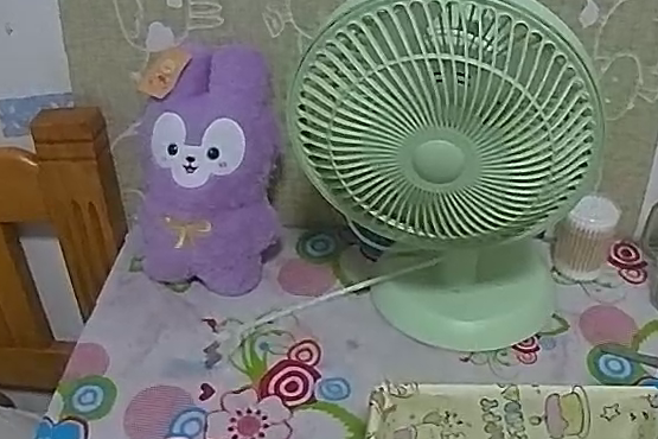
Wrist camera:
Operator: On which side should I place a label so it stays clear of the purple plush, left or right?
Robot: Right
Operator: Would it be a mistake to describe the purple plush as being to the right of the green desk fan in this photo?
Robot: Yes
